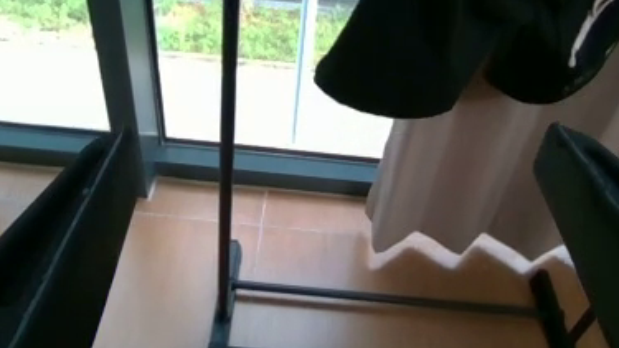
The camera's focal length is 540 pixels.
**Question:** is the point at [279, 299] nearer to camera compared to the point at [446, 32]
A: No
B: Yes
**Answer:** A: No

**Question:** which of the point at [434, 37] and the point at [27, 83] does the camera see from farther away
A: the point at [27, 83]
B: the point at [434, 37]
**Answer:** A: the point at [27, 83]

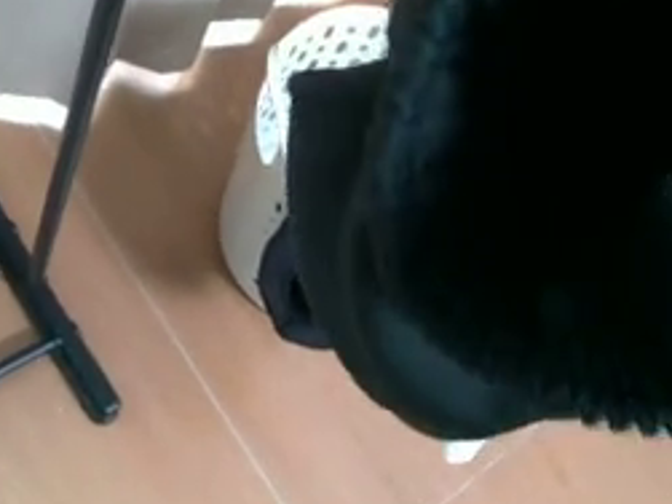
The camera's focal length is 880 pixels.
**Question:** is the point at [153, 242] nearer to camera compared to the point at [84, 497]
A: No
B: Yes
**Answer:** A: No

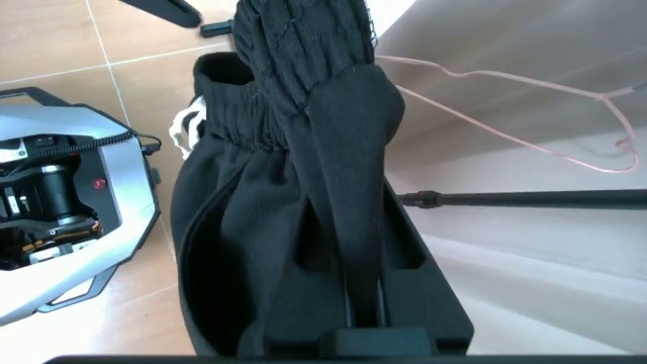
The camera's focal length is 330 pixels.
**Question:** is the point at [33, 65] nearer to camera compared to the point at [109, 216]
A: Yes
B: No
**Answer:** B: No

